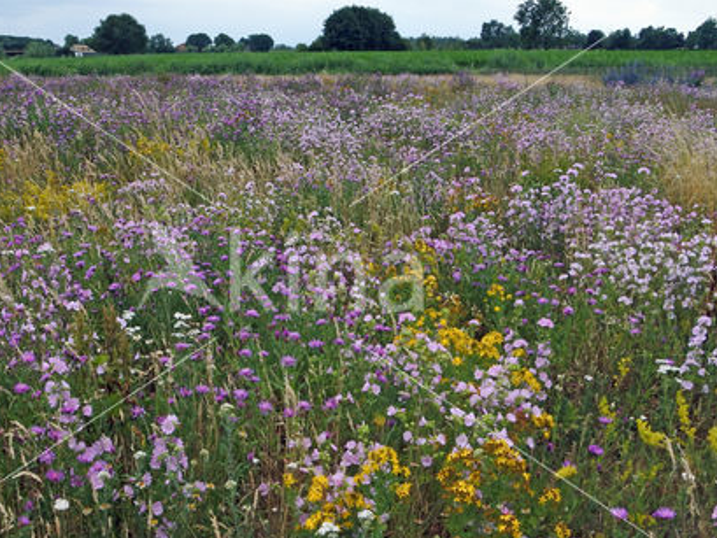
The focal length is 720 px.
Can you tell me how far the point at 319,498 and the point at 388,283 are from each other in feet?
7.15

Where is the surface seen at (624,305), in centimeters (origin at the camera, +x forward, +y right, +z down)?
(473, 167, 23)

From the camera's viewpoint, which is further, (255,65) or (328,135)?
(255,65)

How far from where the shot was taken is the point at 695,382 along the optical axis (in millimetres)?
4268

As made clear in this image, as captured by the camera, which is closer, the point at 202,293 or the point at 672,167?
the point at 202,293

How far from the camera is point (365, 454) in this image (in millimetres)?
2865

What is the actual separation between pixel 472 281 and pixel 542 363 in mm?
1338

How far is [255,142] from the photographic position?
353 inches

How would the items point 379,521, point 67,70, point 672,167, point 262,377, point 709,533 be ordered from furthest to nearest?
point 67,70 → point 672,167 → point 262,377 → point 709,533 → point 379,521

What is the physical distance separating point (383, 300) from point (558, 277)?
1.61 m

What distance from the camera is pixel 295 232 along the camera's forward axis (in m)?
5.43

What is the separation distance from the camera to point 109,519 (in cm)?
264

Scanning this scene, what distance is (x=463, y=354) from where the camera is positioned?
11.7ft

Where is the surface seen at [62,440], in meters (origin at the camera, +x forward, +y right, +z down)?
(2.70, -1.16, 0.67)

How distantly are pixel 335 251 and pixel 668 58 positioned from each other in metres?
35.1

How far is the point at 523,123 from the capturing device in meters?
10.2

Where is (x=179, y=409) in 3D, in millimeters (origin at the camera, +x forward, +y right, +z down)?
(3236, -822, 645)

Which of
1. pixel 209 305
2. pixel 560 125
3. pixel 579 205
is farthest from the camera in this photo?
pixel 560 125

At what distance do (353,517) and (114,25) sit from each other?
155 feet

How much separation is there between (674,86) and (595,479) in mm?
17873

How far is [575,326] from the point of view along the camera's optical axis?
14.9 ft

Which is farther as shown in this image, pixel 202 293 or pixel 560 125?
pixel 560 125

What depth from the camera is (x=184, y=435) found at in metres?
3.13
